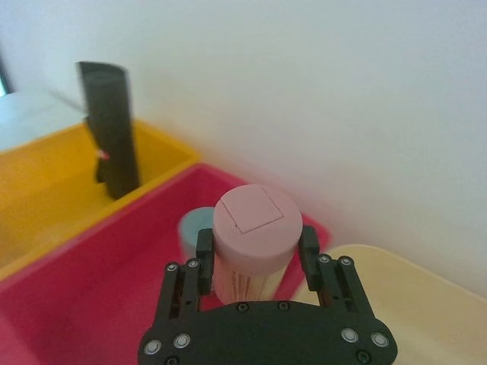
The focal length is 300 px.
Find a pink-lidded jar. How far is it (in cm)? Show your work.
Position in the image: (257, 222)
Opposite edges: (215, 244), (297, 243)
Span in pixels = sqrt((297 - 215)**2 + (244 - 243)**2) = 82 px
True span ~ 4.4 cm
Depth = focal length * true span / span in pixels = 300 * 4.4 / 82 = 16.1 cm
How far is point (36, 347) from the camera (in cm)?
24.8
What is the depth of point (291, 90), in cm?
29.0
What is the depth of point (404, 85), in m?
0.23
